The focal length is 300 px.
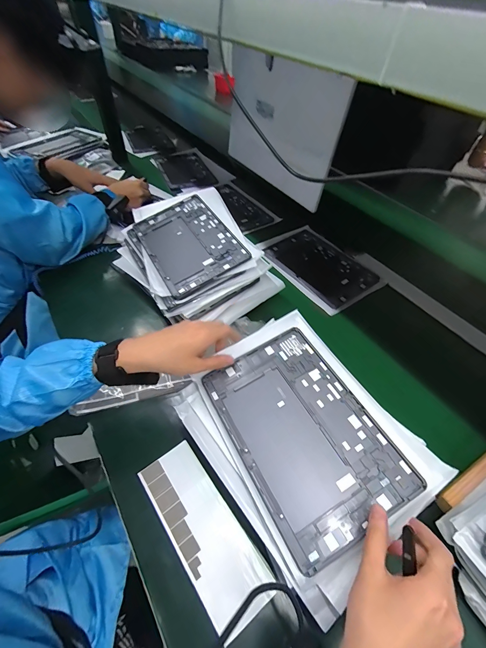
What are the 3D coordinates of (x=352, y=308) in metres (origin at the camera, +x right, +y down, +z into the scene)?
(0.275, -0.040, 0.752)

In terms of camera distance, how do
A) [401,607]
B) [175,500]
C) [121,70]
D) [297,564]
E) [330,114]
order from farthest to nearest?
[121,70] > [330,114] > [175,500] > [297,564] > [401,607]

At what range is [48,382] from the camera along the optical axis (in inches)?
13.36

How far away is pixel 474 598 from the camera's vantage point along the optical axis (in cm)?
33.4

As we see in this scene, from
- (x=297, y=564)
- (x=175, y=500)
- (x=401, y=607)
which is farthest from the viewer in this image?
(x=175, y=500)

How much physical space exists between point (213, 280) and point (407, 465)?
406mm

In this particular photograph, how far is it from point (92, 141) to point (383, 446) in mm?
1248

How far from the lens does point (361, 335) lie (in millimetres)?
771

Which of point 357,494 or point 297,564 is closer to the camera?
point 297,564

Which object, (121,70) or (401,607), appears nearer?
(401,607)

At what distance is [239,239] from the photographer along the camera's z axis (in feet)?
2.001

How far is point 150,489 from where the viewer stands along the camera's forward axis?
42.4 centimetres

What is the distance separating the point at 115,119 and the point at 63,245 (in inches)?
22.68

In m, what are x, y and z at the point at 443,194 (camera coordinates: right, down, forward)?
(0.817, -0.528, 1.221)

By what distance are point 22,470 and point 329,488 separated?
0.711 m

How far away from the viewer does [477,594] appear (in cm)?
33.4

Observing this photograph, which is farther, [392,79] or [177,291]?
[177,291]

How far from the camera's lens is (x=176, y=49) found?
1898 mm

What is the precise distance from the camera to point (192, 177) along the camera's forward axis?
3.527ft

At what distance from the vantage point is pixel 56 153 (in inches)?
38.86

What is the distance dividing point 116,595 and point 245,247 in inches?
24.07

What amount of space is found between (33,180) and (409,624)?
1.128m

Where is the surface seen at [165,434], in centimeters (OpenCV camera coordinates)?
(-12.2, 17.4, 47.0)
